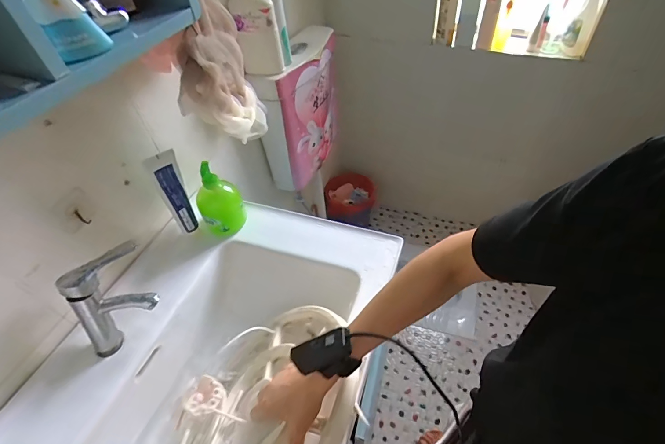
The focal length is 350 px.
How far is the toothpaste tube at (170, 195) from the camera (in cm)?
64.5
